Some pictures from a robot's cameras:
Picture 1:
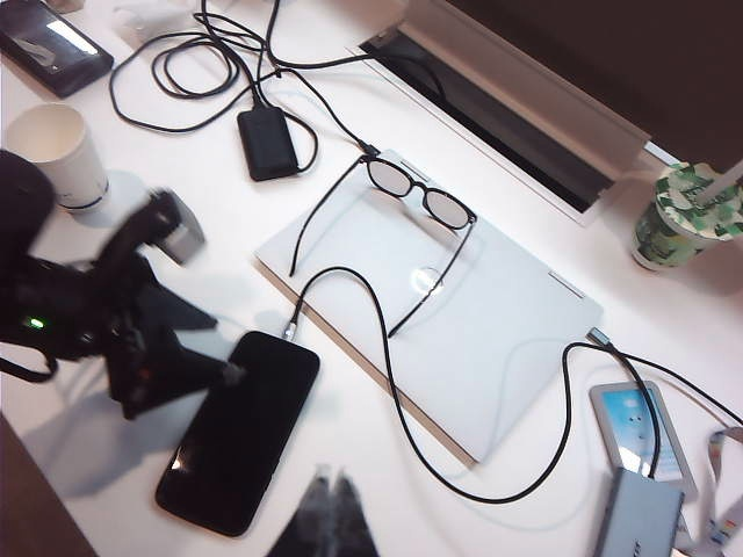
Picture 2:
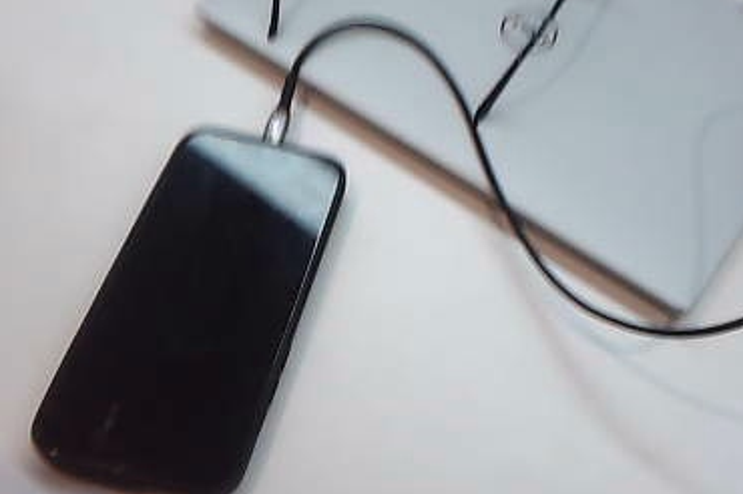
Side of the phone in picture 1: left.
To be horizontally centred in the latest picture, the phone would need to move right.
